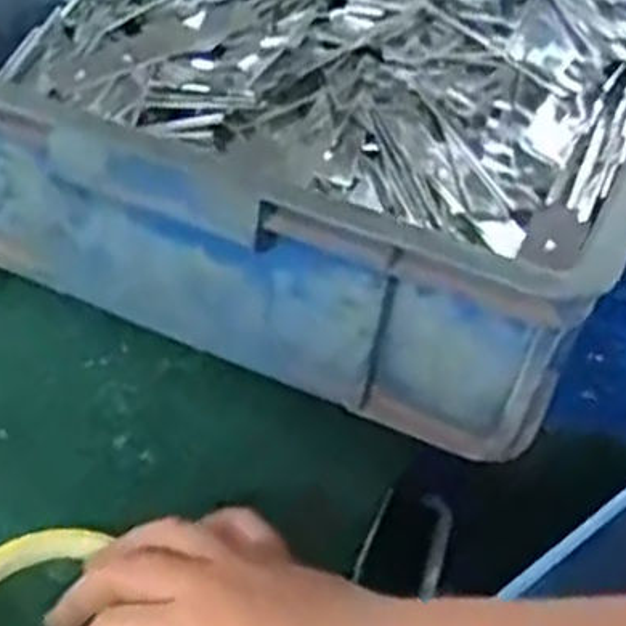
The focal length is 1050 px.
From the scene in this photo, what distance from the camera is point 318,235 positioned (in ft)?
1.569

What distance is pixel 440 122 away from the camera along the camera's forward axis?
73.3cm

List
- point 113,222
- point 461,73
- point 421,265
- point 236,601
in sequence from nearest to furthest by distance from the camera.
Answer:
point 236,601
point 421,265
point 113,222
point 461,73

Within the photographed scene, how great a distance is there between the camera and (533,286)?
441mm

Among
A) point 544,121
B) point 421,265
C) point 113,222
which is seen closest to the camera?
point 421,265

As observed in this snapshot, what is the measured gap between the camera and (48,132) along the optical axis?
50.3cm

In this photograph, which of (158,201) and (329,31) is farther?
(329,31)

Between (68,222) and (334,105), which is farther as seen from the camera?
(334,105)

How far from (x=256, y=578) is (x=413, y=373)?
15.4 centimetres

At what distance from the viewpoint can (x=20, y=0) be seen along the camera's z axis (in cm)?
66.2

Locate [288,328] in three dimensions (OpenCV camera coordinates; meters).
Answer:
(-0.013, 0.008, 0.549)

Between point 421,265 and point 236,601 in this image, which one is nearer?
point 236,601

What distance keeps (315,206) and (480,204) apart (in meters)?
0.245

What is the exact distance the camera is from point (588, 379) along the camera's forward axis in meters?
1.605

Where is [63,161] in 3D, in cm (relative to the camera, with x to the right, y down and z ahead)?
(-12.1, -7.4, 50.6)

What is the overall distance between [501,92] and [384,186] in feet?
0.448

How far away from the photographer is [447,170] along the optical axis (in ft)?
2.243

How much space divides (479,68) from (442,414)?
1.136 feet

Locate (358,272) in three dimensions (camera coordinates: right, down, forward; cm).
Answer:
(2.1, -1.9, 49.1)

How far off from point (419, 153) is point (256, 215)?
0.259 meters

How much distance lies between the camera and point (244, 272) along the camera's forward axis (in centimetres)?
53.0

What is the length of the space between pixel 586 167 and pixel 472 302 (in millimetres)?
264

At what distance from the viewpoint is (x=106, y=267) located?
0.570 m
